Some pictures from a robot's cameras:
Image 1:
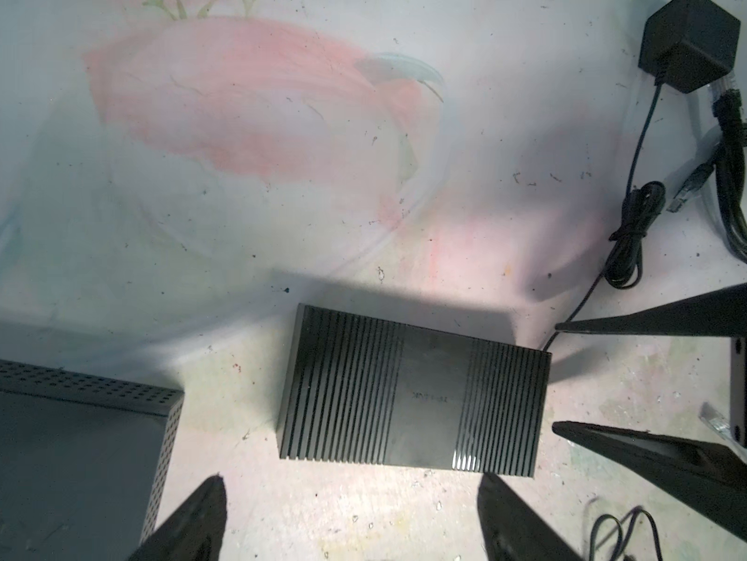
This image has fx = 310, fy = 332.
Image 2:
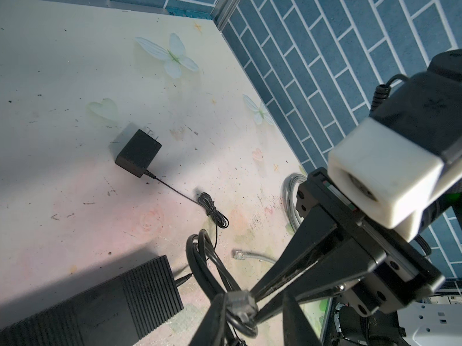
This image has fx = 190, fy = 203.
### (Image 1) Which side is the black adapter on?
Right

